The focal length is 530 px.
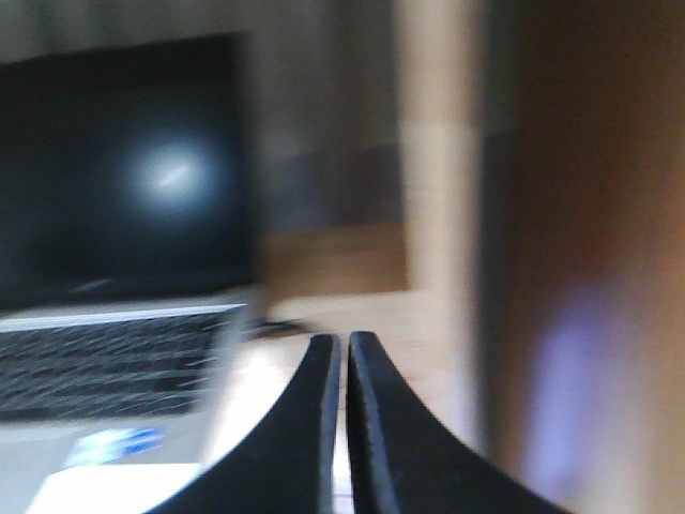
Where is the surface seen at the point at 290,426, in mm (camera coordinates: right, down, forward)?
(-8, 27, 78)

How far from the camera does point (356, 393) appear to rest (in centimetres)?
9.2

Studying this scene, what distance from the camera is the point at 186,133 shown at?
45.8cm

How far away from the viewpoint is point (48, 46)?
0.557 m

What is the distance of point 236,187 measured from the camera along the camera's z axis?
461mm

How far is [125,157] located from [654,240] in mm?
425

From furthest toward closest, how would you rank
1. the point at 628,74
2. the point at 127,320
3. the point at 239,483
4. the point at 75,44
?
the point at 75,44 → the point at 127,320 → the point at 628,74 → the point at 239,483

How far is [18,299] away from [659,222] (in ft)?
1.730

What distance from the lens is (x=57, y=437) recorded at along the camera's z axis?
0.348 meters

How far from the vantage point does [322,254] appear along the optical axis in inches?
20.93

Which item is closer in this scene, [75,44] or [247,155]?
[247,155]

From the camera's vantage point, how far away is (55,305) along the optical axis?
1.563 ft

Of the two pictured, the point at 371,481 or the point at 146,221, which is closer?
the point at 371,481

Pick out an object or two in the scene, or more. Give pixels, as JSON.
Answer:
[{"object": "wooden side wall", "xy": [578, 258]}]

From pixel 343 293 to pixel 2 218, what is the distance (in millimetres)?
310

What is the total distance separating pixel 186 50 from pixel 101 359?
10.37 inches

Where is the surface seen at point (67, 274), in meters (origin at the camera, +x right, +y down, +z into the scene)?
(-0.246, 0.030, 0.474)

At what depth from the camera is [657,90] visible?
14.01 inches
